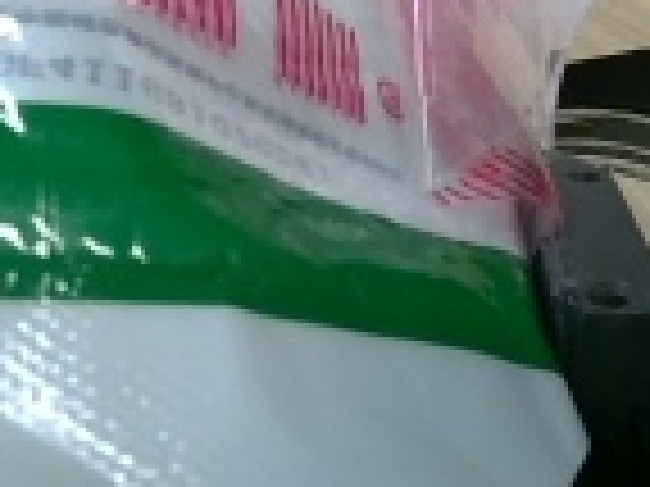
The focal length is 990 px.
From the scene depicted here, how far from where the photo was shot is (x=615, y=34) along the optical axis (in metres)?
0.28

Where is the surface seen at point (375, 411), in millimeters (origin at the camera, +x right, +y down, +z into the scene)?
(4, 11, 68)

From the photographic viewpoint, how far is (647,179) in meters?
0.14

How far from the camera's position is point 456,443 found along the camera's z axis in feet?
0.23

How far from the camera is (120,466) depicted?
6.0cm

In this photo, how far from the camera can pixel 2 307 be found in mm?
61

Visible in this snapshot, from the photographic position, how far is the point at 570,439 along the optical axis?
0.08 metres

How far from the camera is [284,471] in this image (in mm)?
63

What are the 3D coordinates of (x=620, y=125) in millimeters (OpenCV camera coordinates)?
(43, -17, 139)

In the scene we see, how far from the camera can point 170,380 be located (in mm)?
63

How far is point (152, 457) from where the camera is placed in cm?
6.1

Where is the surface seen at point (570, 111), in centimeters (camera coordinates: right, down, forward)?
(3.5, -1.9, 13.9)
